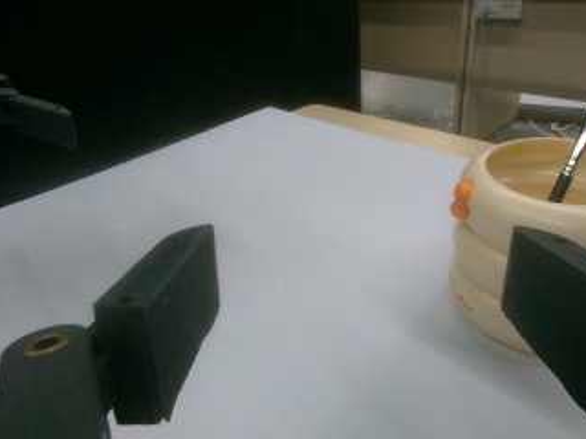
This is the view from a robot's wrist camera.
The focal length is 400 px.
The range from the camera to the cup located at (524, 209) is eighteen centimetres.
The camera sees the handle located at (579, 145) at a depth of twenty-two centimetres.
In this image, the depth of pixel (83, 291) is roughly thirty-four centimetres.
